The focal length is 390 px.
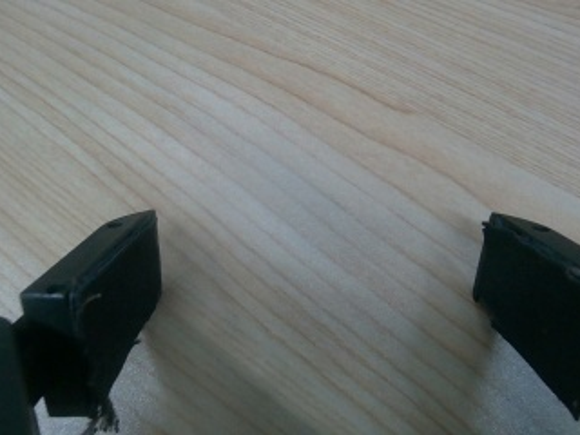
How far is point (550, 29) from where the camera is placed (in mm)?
150

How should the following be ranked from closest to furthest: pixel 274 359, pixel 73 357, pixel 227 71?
pixel 73 357 → pixel 274 359 → pixel 227 71

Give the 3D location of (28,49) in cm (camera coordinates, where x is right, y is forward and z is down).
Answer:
(-9.6, 14.0, -6.2)

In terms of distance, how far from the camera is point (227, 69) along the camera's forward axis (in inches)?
5.43

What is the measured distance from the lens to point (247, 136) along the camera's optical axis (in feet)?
0.412

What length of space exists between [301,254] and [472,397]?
0.177 feet

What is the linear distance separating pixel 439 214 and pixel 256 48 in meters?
0.087

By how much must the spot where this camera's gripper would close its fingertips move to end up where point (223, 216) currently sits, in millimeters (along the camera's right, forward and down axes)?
(-25, 1, -9)

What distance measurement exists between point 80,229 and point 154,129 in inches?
1.53

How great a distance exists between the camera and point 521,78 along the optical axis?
0.139 m

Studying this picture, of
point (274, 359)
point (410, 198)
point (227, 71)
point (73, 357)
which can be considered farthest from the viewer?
point (227, 71)

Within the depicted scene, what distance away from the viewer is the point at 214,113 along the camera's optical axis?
0.129m

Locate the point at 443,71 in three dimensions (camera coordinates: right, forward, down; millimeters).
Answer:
(54, 140, -51)

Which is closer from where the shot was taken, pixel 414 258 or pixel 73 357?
pixel 73 357

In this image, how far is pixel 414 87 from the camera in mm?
136

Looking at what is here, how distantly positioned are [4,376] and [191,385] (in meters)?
0.051

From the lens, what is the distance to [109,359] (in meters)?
0.070

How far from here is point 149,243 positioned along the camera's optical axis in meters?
0.085

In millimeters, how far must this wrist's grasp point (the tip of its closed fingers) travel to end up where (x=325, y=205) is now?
13

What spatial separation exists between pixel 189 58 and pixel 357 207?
0.081m

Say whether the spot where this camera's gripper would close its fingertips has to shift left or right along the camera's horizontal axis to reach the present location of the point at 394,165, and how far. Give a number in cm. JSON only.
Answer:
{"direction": "right", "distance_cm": 2.7}

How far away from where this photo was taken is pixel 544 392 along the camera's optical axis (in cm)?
9.6

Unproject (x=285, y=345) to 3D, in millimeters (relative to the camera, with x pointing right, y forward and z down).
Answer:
(-1, 99, 32)

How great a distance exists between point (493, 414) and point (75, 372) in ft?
0.299

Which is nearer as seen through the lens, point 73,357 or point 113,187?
point 73,357

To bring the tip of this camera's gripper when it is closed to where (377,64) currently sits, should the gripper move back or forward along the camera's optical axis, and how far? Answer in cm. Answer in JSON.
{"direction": "forward", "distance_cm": 2.8}
